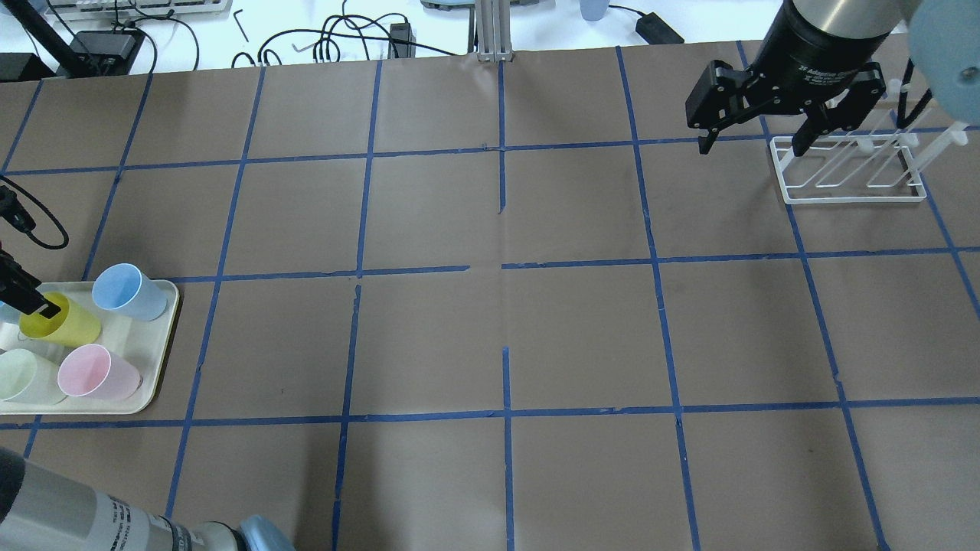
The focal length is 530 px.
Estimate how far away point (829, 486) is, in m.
0.724
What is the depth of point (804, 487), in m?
0.724
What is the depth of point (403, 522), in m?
0.734
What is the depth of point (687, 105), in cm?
49.1
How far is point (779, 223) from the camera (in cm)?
89.2
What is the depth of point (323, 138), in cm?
102.1
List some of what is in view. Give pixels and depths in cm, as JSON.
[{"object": "black allen key", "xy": [238, 11], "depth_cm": 128.8}, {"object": "black desk power brick", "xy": [649, 26], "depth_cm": 116.6}, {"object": "blue cup on desk", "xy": [591, 10], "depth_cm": 118.2}]
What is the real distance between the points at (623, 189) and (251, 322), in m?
0.664
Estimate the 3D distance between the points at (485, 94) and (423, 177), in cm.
22.0
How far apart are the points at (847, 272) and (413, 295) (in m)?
0.692
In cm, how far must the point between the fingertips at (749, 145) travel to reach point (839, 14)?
19.2
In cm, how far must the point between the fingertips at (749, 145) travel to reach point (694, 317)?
35.8
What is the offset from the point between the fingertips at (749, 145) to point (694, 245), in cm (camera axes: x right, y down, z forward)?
7.4, 8.1, 34.2
